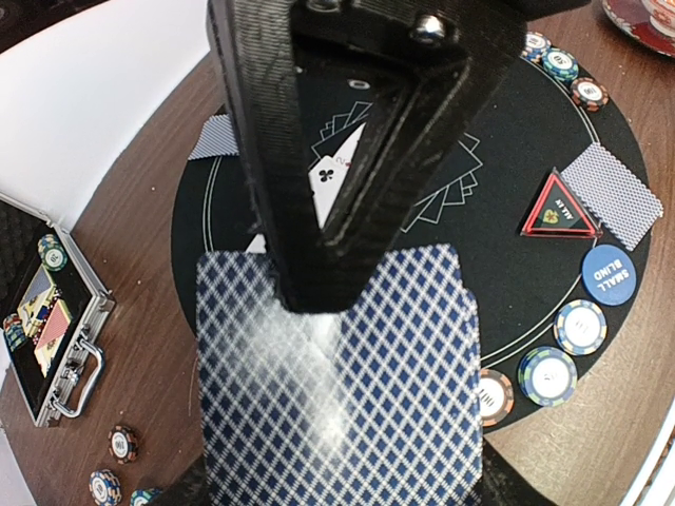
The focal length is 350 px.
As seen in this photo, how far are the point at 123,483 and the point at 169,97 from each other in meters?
0.52

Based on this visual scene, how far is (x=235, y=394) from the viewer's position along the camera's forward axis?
0.229 feet

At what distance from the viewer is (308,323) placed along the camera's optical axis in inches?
2.96

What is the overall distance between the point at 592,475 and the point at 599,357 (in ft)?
0.29

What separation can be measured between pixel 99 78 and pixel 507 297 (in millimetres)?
570

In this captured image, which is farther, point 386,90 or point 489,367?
point 489,367

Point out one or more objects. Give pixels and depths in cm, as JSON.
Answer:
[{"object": "red triangle marker", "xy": [554, 206], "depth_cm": 24.9}, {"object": "blue button disc", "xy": [609, 272], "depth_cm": 22.0}]

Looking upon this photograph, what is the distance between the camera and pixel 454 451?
0.07 meters

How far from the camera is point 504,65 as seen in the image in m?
0.06

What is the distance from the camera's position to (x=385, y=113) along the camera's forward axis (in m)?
0.09

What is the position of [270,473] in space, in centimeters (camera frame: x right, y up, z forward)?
(-1.6, -4.5, 6.6)

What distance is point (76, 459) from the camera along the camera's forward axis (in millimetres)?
298

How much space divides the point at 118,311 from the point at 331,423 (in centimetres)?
37.5

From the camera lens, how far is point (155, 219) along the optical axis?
1.217ft

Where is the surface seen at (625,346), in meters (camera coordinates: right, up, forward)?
(0.209, -0.062, 0.204)

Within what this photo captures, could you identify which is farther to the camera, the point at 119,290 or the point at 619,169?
the point at 119,290

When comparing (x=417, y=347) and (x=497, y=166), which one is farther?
(x=497, y=166)

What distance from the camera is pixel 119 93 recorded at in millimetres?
414
